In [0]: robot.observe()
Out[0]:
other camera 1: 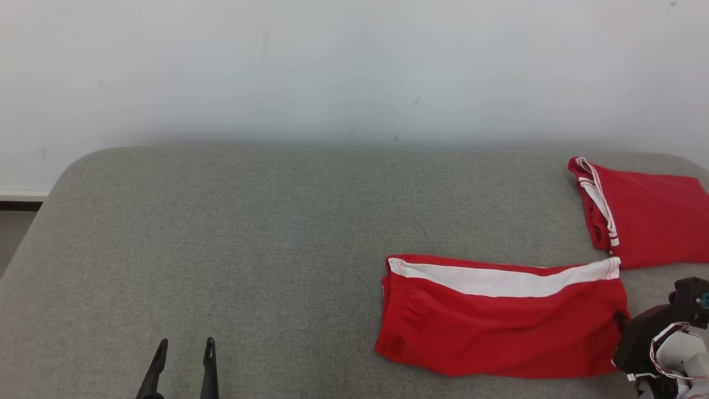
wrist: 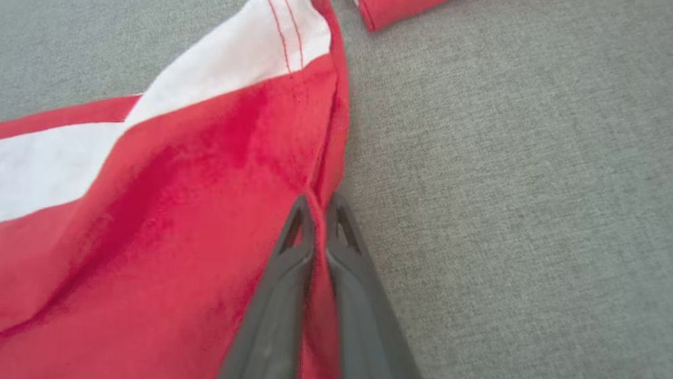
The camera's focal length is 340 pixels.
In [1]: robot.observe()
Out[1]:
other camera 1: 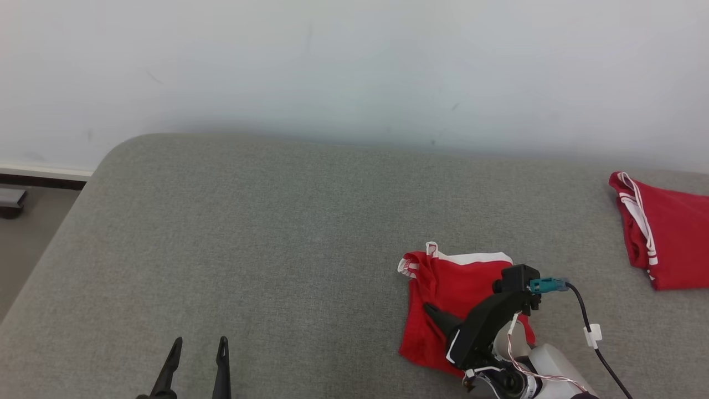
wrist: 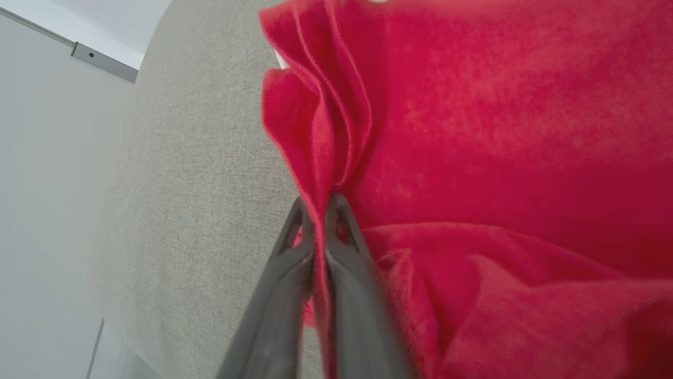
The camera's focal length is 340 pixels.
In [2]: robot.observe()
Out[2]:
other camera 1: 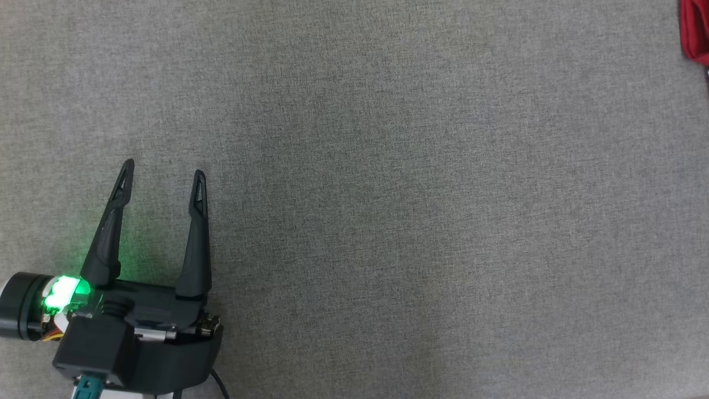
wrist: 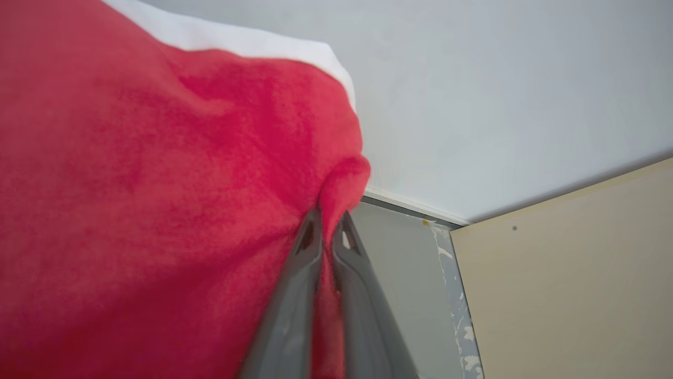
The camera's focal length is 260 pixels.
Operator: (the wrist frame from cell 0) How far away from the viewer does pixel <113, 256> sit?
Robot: 13.5 centimeters, roughly.
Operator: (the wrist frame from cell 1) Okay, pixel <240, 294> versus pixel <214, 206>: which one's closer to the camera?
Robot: It's pixel <240, 294>.
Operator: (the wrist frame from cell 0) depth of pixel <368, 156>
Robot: Its depth is about 13.6 centimeters.
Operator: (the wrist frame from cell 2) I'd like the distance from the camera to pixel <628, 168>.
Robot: That's 43.1 centimeters.
